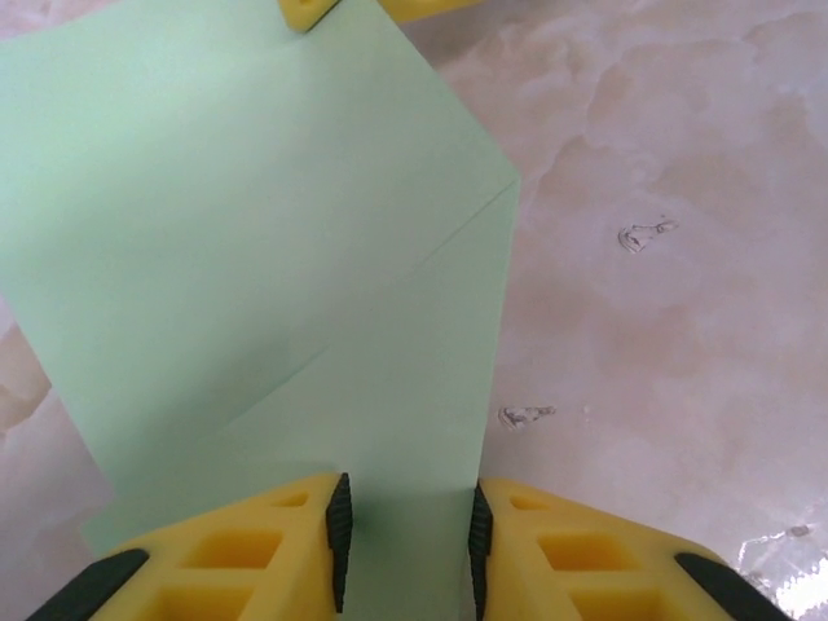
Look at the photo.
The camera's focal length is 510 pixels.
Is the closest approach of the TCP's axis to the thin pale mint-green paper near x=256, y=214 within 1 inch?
No

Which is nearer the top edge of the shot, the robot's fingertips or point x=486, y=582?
The robot's fingertips

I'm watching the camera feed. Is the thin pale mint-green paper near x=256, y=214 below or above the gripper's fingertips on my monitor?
Above

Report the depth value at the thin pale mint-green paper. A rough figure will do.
5 inches

